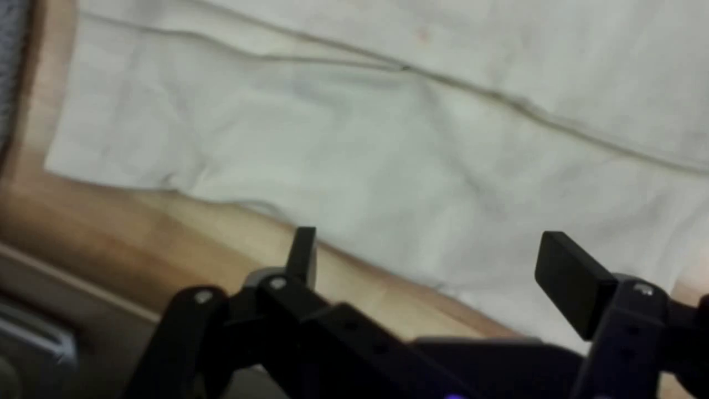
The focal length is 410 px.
The straight-line distance between the surface at (674, 298) and the surface at (191, 320) is 0.294 metres.
The distance separating the surface at (541, 153) and the surface at (61, 83) is roughly 0.273 metres.
The depth of the surface at (674, 298) is 0.259 metres.
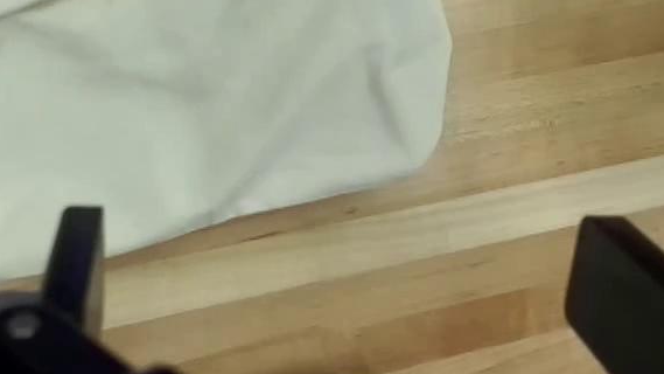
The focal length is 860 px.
The straight-line distance between the surface at (589, 96) and the surface at (22, 314) is 0.387 metres.
The distance separating the surface at (637, 192) and the surface at (277, 109) is roughly 0.207 metres.
The depth of the surface at (589, 96) is 0.452 metres.
